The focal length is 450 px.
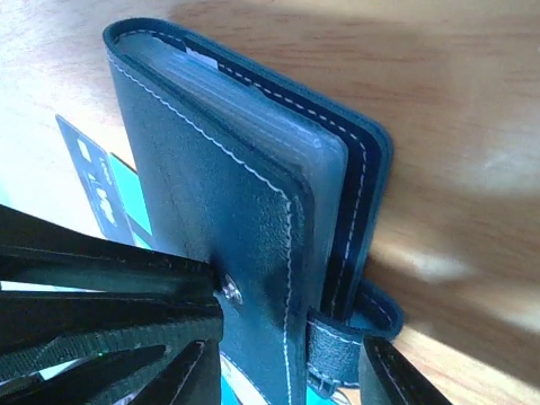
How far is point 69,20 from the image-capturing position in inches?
6.27

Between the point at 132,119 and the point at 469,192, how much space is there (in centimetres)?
8.3

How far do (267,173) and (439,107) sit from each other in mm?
29

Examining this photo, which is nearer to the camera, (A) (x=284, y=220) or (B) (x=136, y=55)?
(A) (x=284, y=220)

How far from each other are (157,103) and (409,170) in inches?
2.13

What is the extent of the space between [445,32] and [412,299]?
56 millimetres

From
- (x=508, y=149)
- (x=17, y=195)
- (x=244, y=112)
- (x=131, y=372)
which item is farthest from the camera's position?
(x=17, y=195)

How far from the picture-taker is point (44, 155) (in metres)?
0.303

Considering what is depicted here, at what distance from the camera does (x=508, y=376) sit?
3.29 inches

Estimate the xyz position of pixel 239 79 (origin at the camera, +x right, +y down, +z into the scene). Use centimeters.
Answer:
(-0.6, -2.6, 9.5)

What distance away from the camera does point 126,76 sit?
0.102 meters

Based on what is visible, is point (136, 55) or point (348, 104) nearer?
point (348, 104)

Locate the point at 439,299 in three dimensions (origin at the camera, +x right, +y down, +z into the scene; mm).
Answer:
(34, 20, 88)

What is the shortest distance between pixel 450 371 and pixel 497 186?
0.050 m

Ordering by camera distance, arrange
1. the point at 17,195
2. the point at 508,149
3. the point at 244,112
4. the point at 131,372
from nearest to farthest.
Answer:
1. the point at 508,149
2. the point at 244,112
3. the point at 131,372
4. the point at 17,195

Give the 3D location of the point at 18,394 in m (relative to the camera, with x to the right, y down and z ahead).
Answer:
(-0.065, 0.049, 0.115)

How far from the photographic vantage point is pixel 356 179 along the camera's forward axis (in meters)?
0.083

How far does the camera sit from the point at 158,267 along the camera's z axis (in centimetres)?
11.6

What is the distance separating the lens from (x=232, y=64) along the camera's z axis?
0.095 metres

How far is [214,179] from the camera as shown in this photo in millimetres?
91

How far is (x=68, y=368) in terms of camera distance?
0.385ft

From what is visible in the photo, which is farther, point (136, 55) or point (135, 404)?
point (136, 55)

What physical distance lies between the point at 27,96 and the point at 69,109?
67 mm
